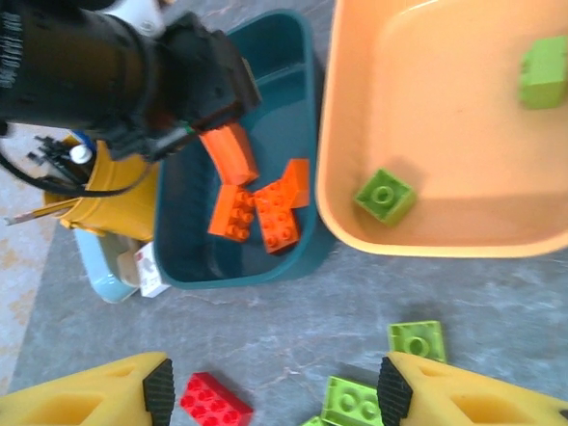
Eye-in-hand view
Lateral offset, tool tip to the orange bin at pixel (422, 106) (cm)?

11.8 right

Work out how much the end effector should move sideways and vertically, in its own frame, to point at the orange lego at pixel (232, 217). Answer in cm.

3.8 left / 6.9 down

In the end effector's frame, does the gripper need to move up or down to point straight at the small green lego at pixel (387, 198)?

down

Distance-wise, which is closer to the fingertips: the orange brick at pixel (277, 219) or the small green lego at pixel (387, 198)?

small green lego

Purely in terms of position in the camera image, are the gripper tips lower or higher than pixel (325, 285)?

lower

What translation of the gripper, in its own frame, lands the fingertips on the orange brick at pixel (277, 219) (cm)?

0.2 right / 6.8 down / 23.8 forward

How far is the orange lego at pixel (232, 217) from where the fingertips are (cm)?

25.8

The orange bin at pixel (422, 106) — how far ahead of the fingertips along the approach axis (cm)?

24.3

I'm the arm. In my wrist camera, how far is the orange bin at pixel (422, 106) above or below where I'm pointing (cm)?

2.9 up

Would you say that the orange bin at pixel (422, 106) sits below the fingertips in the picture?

no

